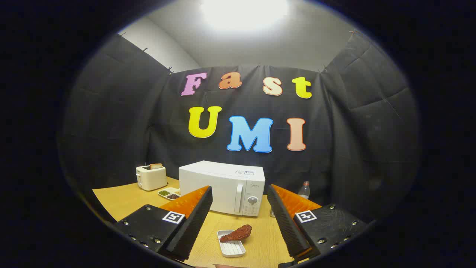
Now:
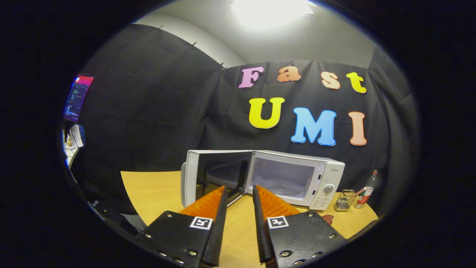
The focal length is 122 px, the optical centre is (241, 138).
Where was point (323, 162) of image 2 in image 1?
[244, 178]
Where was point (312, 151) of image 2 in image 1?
[248, 158]
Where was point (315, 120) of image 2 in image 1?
[251, 129]
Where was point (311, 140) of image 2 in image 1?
[247, 148]
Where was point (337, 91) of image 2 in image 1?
[278, 97]
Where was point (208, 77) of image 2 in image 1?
[154, 84]
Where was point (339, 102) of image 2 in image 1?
[278, 108]
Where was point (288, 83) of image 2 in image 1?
[228, 90]
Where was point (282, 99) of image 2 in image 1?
[219, 108]
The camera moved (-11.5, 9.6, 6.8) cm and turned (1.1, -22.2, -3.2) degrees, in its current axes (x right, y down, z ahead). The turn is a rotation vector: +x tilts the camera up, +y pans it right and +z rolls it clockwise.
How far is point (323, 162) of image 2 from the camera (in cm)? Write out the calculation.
Same point in image 1: (244, 178)
Lens distortion: too large to triangulate
Depth: about 34.4 cm
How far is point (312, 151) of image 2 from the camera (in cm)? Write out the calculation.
Same point in image 1: (248, 158)
Lens distortion: too large to triangulate
Depth: about 74.7 cm
